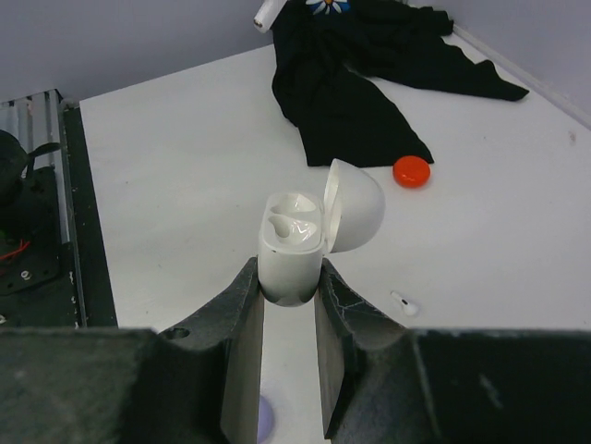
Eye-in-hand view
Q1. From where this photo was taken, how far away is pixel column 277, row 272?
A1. 10.8 cm.

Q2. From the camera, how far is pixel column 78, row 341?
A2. 3.4 cm.

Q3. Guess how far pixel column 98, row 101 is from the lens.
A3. 62.8 cm.

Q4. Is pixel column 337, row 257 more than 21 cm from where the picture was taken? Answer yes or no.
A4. Yes.

